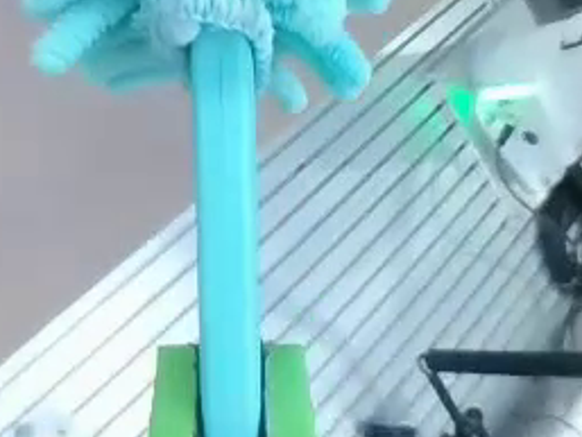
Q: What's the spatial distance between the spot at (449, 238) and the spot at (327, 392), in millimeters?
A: That's roughly 253 mm.
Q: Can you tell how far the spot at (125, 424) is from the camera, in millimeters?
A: About 712 mm from the camera.
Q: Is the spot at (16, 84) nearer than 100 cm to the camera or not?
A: yes
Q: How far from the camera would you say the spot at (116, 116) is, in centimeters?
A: 59.3 cm or so.
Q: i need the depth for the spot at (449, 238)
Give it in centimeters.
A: The camera is 97.4 cm from the spot at (449, 238).
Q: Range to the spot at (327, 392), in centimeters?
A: The depth is 84.8 cm.
